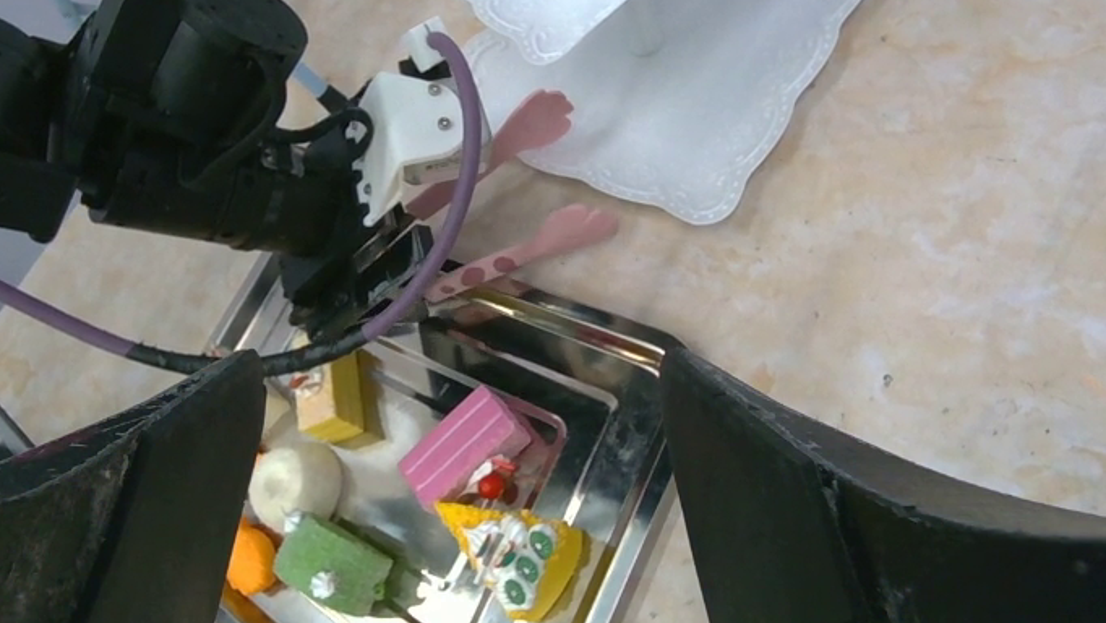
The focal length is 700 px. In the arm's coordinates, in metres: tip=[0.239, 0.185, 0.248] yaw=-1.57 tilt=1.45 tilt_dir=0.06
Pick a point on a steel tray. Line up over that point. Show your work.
Steel tray: pixel (568, 357)
Where the gripper would land: (682, 558)
Offset right in the picture ~ -0.046 m
Offset up in the picture ~ 0.110 m
Picture right, in the arm's axes = (cos(yaw), sin(yaw)) = (cos(-1.57), sin(-1.57)) = (0.001, -1.000)
Picture up, in the arm's axes = (-sin(yaw), cos(yaw)) = (1.000, 0.001)
Move = offset right * picture right + offset up * picture up = -0.046 * (0.001, -1.000) + 0.110 * (1.000, 0.001) = (0.110, 0.046) m
Goal = tip + move = (0.239, 0.185) + (0.110, 0.046) = (0.349, 0.231) m
Length of the move = sqrt(0.110**2 + 0.046**2) = 0.119 m
Already lined up (within 0.02 m)? 0.119 >= 0.02, so no
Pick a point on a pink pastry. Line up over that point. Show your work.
Pink pastry: pixel (482, 433)
Where the gripper would land: (682, 558)
Offset right in the picture ~ -0.089 m
Offset up in the picture ~ 0.064 m
Picture right, in the arm's axes = (cos(yaw), sin(yaw)) = (cos(-1.57), sin(-1.57)) = (0.001, -1.000)
Picture up, in the arm's axes = (-sin(yaw), cos(yaw)) = (1.000, 0.001)
Move = offset right * picture right + offset up * picture up = -0.089 * (0.001, -1.000) + 0.064 * (1.000, 0.001) = (0.064, 0.089) m
Goal = tip + move = (0.239, 0.185) + (0.064, 0.089) = (0.303, 0.274) m
Length of the move = sqrt(0.064**2 + 0.089**2) = 0.110 m
Already lined up (within 0.02 m)? 0.110 >= 0.02, so no
